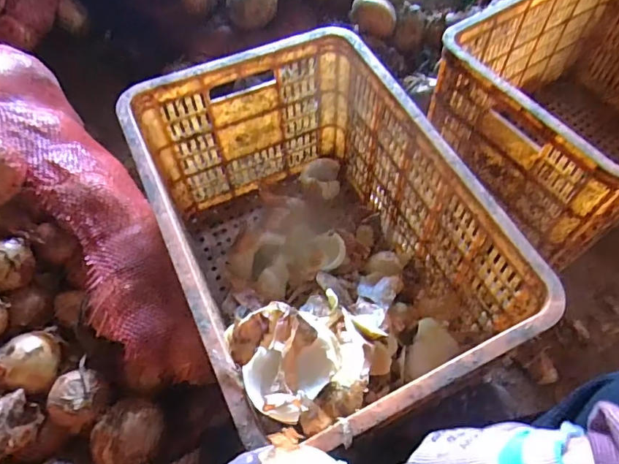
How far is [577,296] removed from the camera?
2.343 ft

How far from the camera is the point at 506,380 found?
0.68m

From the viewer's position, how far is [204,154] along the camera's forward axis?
0.74 m

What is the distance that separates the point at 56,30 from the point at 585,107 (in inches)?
40.38

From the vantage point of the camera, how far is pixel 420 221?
0.67 m

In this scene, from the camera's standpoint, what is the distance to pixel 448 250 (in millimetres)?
629

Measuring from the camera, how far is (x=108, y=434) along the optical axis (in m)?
0.61

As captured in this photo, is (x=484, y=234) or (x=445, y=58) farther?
(x=445, y=58)

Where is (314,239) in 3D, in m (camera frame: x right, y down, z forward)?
(0.008, 0.011, 0.703)

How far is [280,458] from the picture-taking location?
313 millimetres

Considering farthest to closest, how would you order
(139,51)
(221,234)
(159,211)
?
(139,51)
(221,234)
(159,211)

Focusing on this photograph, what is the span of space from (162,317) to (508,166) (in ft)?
1.74

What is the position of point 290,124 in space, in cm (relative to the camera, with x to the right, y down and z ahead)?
(-3.0, -17.3, 76.4)

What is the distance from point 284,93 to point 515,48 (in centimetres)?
38.9

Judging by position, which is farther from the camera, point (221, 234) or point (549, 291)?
point (221, 234)

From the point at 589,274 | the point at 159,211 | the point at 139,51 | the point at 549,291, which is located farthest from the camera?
the point at 139,51

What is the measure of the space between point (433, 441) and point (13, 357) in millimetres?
549

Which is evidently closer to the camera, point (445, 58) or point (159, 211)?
point (159, 211)

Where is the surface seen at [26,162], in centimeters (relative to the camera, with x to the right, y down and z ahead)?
(-37.1, -9.2, 64.6)

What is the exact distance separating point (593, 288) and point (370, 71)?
47.3 centimetres

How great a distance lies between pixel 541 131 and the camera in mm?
584

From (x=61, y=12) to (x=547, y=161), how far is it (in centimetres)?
91.7

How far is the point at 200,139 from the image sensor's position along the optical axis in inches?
28.26
